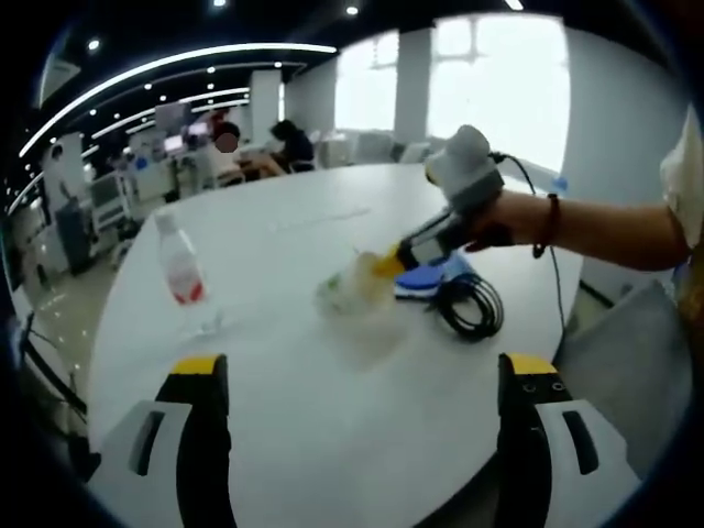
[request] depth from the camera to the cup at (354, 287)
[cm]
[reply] The depth is 25.9 centimeters.
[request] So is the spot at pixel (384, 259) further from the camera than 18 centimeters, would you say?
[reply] Yes
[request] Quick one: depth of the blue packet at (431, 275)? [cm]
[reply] Around 38.2 centimeters.
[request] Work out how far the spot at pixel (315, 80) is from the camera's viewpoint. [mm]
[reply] That's 4030 millimeters.
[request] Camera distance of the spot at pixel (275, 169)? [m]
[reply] It's about 2.257 meters away.
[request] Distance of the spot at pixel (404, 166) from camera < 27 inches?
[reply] No
